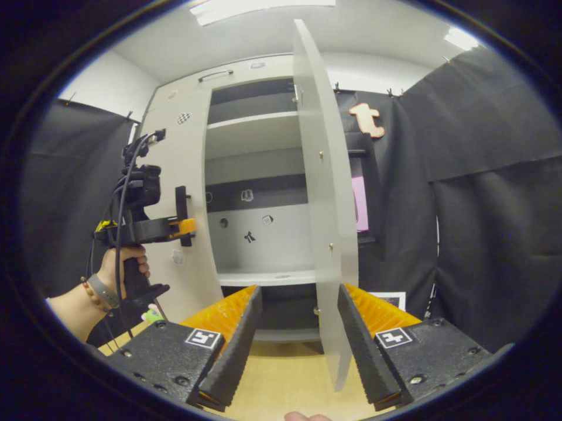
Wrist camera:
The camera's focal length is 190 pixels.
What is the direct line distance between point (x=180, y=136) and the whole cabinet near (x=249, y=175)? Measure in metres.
About 0.327 metres.

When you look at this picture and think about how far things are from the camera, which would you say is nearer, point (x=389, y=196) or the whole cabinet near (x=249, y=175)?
The whole cabinet near (x=249, y=175).

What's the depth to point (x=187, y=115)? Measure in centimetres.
About 42.3 centimetres.

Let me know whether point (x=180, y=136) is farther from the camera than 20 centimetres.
Yes.

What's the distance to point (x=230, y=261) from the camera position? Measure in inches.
About 27.5 inches.

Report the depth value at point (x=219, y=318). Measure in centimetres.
About 9.1 centimetres.

